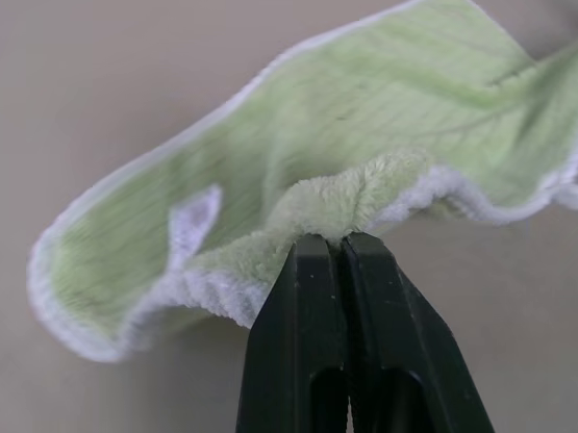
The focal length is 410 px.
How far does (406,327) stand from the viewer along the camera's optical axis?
0.064 m

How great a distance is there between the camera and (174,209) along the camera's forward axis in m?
0.204

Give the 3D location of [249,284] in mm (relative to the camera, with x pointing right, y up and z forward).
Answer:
(-9, -16, 96)

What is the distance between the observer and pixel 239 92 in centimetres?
26.2

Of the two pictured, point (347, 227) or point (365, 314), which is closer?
point (365, 314)

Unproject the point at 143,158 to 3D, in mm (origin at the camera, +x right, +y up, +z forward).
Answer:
(-78, 31, 219)

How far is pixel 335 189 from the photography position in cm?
10.2

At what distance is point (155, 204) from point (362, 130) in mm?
139

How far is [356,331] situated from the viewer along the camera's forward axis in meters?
0.067

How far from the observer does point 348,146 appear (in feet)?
0.842

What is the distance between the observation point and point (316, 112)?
259 mm

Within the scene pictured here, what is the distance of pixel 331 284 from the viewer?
7.2 centimetres

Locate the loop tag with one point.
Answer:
[573, 195]

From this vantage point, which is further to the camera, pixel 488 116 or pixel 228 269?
pixel 488 116

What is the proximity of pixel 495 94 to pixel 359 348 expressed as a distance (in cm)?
29.3

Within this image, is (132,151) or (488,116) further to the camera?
(488,116)

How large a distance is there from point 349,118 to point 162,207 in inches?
5.27

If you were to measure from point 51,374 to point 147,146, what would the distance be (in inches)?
4.78
